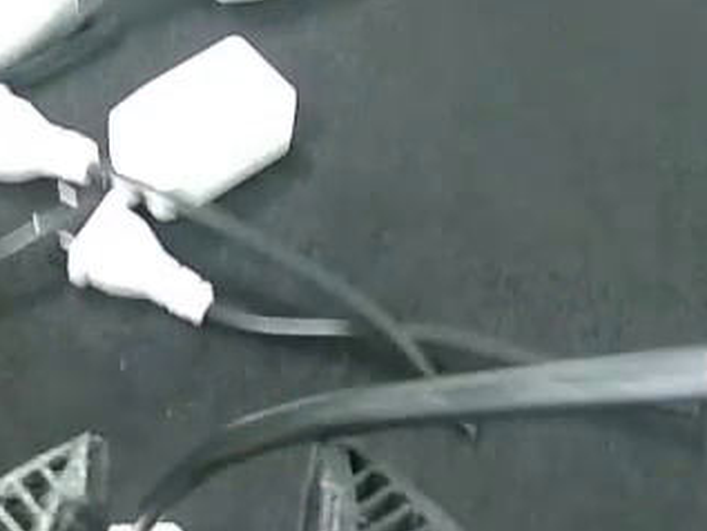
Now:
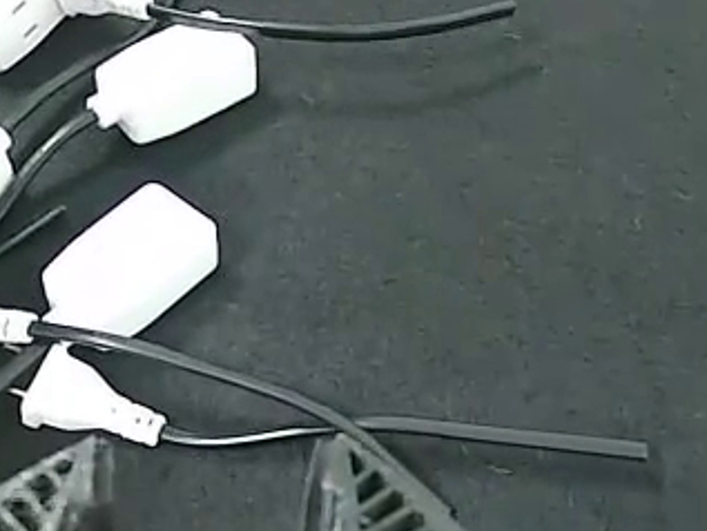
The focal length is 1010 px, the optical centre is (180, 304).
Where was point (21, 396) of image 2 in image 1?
[68, 246]
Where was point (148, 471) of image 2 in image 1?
[188, 346]
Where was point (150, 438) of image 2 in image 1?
[195, 314]
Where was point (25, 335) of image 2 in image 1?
[82, 175]
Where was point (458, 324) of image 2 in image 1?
[528, 248]
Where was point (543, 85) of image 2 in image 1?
[659, 12]
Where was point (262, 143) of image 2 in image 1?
[354, 22]
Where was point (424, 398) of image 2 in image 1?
[481, 317]
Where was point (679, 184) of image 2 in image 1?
out of view
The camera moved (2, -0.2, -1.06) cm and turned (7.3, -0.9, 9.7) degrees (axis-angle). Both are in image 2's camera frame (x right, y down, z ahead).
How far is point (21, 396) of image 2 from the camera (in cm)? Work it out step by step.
Match in image 1: (68, 246)
Lens distortion: small
Corrected for the turn = (68, 246) rotated by (-7.3, 0.9, -9.7) degrees = (86, 393)
Disparity in x = 86 − 21 = 65 px
Pixels from centre = 86 − 180 = -94 px
Depth = (focal length × move right − pixels from centre × move ahead) ÷ disparity = (1010 × 2 − (-94) × (-1.06)) ÷ 65 = (2020 − 99.64) ÷ 65 = 1920.36 ÷ 65 = 29.5 cm
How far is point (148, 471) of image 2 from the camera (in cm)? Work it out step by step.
Match in image 1: (188, 346)
Lens distortion: small
Corrected for the turn = (188, 346) rotated by (-7.3, 0.9, -9.7) degrees = (222, 472)
Disparity in x = 222 − 148 = 74 px
Pixels from centre = 222 − 180 = 42 px
Depth = (focal length × move right − pixels from centre × move ahead) ÷ disparity = (1010 × 2 − 42 × (-1.06)) ÷ 74 = (2020 − (-44.52)) ÷ 74 = 2064.52 ÷ 74 = 27.9 cm
